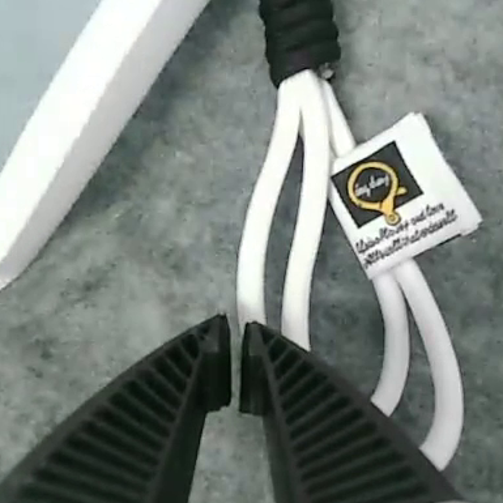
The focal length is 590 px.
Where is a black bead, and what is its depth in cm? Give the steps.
Pixel: (297, 9)
Edge pixels: (259, 12), (333, 3)
Span in the image = sqrt((333 - 259)^2 + (12 - 3)^2) = 75 px
Real span: about 2.0 cm
Depth = focal length * real span / span in the image = 590 * 2.0 / 75 = 15.7 cm
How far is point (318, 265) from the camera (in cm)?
16.8
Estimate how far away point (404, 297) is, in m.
0.16
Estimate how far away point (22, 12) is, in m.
0.16
